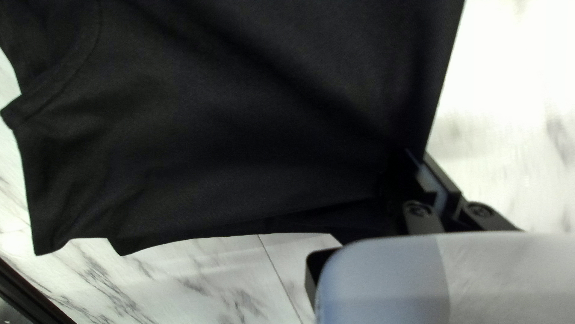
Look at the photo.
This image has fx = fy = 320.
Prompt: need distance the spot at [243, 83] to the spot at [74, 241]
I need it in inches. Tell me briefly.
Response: Around 9.8 inches.

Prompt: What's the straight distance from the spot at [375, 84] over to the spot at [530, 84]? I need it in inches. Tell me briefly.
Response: 3.8 inches

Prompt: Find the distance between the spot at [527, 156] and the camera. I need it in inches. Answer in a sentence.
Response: It's roughly 8.2 inches from the lens.

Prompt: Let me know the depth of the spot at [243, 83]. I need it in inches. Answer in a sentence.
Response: I'd estimate 6.9 inches.

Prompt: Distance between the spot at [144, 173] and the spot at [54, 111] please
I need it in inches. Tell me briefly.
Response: Straight line: 2.5 inches.

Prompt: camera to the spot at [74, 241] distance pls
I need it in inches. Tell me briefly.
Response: Somewhere near 11.9 inches.

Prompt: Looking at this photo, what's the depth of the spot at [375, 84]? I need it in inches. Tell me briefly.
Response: 6.6 inches, roughly.

